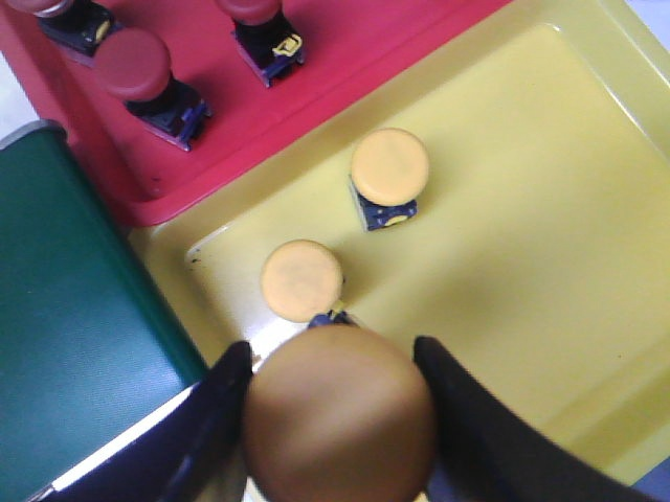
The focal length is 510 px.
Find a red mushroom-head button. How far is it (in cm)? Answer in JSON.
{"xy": [131, 67], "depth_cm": 25.4}
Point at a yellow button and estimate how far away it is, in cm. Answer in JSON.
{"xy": [389, 161], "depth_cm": 24.3}
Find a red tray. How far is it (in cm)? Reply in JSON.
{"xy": [359, 42], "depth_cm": 33.4}
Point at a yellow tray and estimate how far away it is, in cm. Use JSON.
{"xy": [531, 260], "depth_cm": 30.6}
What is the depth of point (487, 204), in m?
0.31
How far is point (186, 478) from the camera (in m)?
0.07
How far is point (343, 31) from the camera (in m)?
0.34
